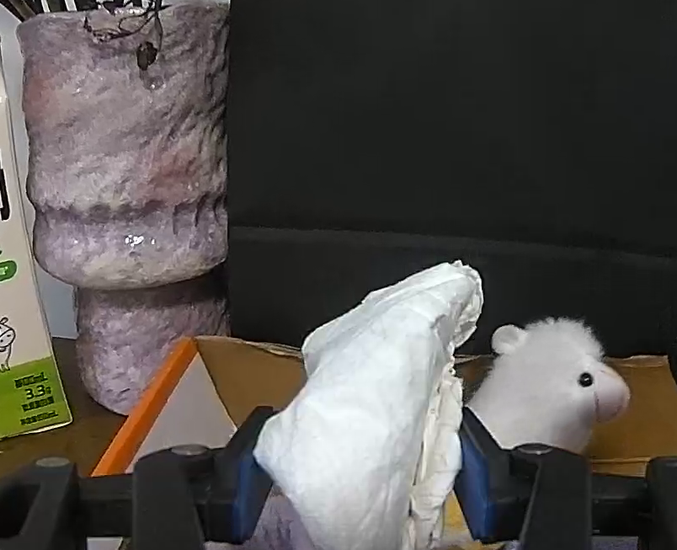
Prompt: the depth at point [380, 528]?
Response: Its depth is about 11.2 centimeters.

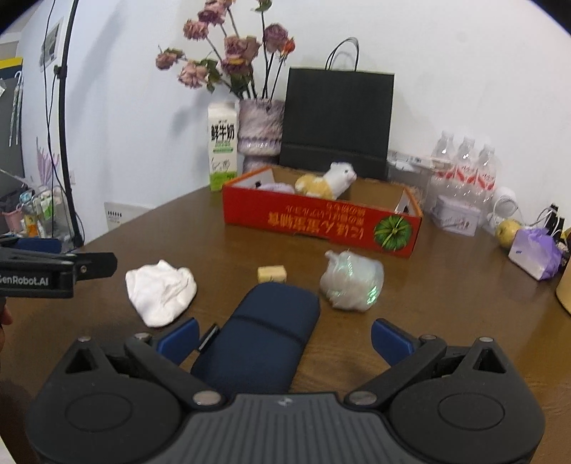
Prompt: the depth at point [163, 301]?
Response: Its depth is about 25.0 centimeters.

